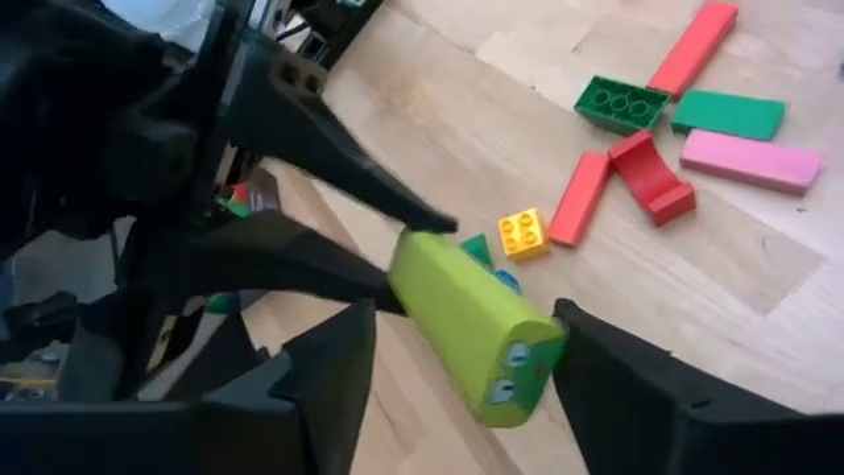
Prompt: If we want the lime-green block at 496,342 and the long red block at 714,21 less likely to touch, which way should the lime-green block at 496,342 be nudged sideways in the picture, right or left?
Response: Left

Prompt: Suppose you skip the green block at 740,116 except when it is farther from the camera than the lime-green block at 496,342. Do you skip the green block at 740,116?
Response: No

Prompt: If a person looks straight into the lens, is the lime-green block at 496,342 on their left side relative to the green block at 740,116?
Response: No

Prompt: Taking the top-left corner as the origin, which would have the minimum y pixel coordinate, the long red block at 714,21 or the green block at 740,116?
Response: The long red block

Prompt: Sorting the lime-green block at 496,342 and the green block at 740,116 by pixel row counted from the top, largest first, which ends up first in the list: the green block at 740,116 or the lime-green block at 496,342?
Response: The lime-green block

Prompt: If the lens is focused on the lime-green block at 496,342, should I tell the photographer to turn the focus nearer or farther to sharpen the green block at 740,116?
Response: Farther

